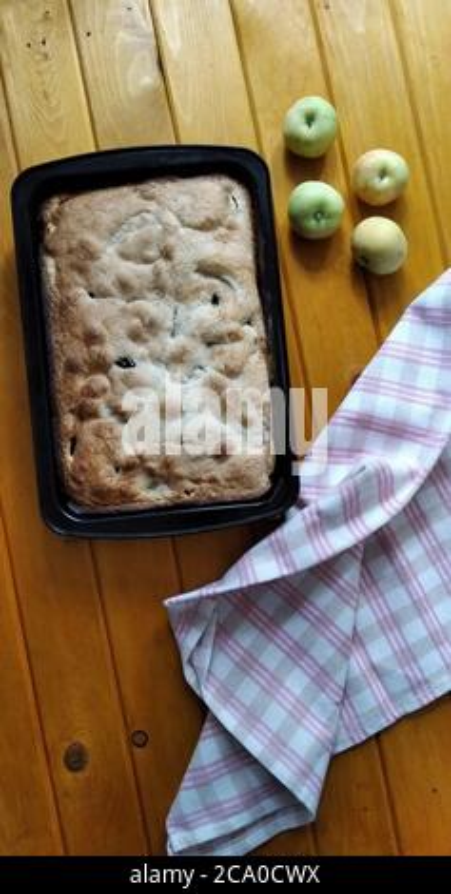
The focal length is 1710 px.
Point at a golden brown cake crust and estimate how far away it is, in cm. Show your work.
Pixel: (153, 335)
Edge pixels: (149, 183), (156, 503)
Apparent size = √((156 − 149)² + (503 − 183)²) = 320 px
Real size ≈ 28.8 cm
Depth = focal length × real size / apparent size = 1710 × 28.8 / 320 = 153.9 cm
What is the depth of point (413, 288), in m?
1.624
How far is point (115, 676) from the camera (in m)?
1.595
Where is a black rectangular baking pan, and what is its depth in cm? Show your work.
Pixel: (39, 345)
Edge pixels: (134, 151), (149, 535)
Apparent size = √((149 − 134)² + (535 − 151)²) = 384 px
Real size ≈ 34.8 cm
Depth = focal length × real size / apparent size = 1710 × 34.8 / 384 = 155.0 cm
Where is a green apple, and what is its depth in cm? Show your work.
Pixel: (311, 126)
Edge pixels: (303, 155), (318, 97)
Apparent size = √((318 − 303)² + (155 − 97)²) = 60 px
Real size ≈ 5.6 cm
Depth = focal length × real size / apparent size = 1710 × 5.6 / 60 = 159.6 cm
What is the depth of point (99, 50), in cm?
164.1
